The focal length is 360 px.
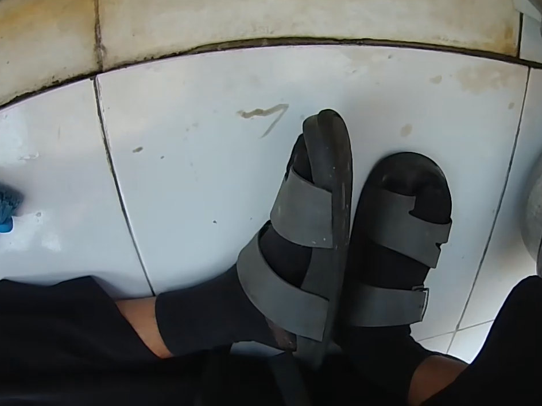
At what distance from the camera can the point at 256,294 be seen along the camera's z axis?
0.285 meters

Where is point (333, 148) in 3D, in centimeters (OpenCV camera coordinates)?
(3.7, -3.3, 20.9)

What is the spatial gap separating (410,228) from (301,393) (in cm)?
18.1

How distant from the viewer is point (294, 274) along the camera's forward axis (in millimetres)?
262

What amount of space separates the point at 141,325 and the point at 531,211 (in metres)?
0.420

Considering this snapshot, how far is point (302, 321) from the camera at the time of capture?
28.2 centimetres

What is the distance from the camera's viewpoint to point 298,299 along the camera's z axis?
0.272 metres

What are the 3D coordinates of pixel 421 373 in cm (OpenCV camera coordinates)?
(12.1, 14.0, 24.6)

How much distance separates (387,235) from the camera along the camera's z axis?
299mm

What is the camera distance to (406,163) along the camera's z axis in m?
0.304

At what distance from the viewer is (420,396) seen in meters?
0.235

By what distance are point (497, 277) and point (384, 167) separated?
0.274 metres

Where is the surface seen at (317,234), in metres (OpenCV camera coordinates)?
(0.031, 0.021, 0.233)

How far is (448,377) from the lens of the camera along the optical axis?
219 millimetres

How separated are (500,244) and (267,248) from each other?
314 millimetres

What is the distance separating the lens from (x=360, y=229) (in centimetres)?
32.3
